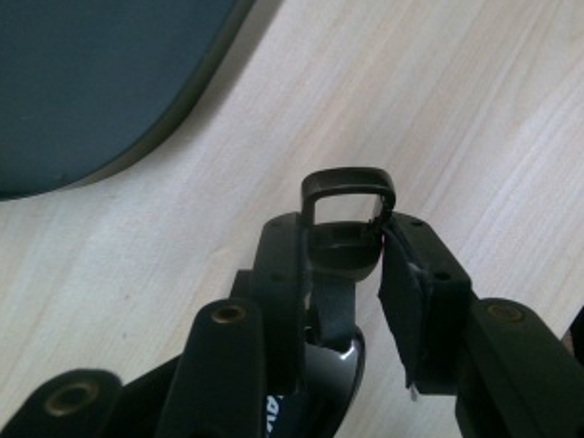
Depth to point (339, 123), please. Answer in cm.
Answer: Somewhere near 15.7 cm.
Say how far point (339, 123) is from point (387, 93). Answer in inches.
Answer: The distance is about 0.9 in.
